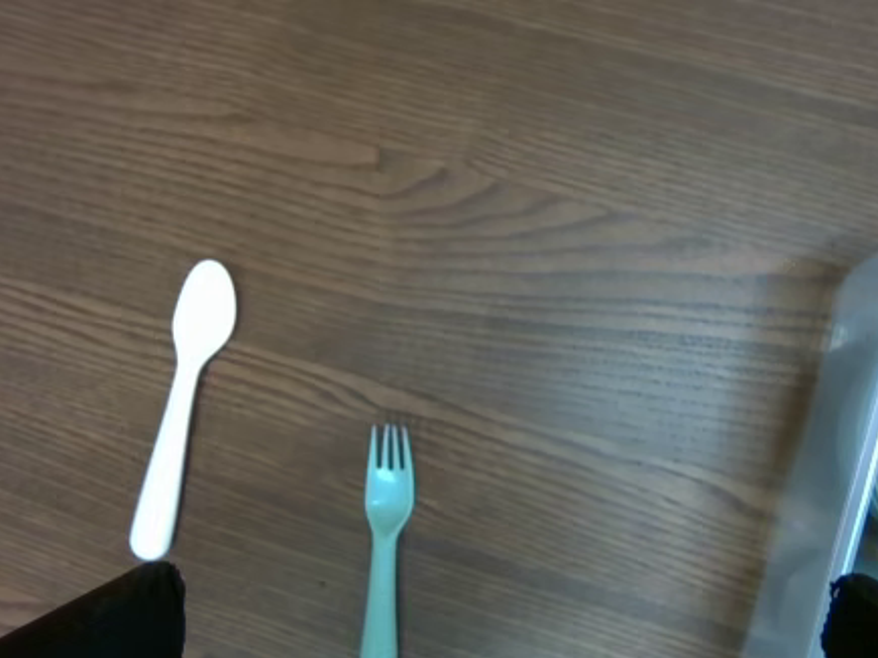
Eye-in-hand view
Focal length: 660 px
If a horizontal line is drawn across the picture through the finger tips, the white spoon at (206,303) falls above it.
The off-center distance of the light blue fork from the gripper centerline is 62 mm to the left.
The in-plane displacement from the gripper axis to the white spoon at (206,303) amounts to 162 mm to the left and 51 mm down.
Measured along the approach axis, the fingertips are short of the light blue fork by 207 mm.
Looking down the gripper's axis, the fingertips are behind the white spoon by 255 mm.
